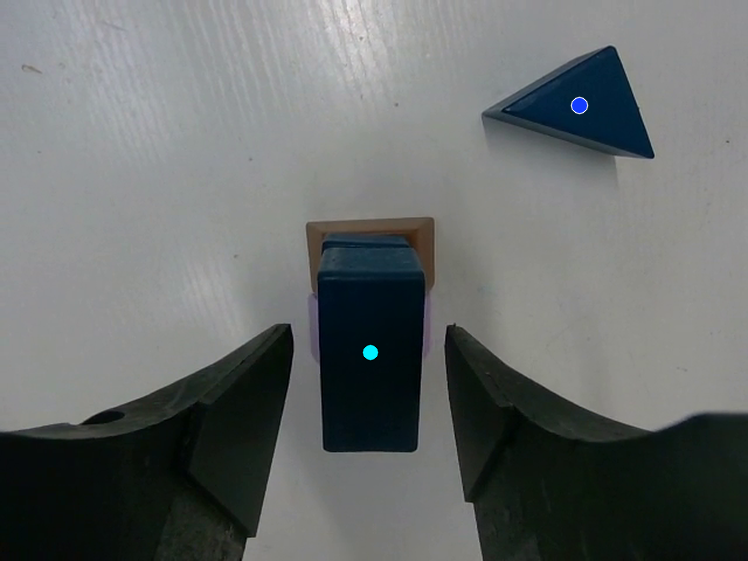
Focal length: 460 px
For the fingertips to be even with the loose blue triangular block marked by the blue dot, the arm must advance 0.058 m.
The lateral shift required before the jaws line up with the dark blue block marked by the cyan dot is 0.002 m right.
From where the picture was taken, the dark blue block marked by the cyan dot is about 0.130 m away.
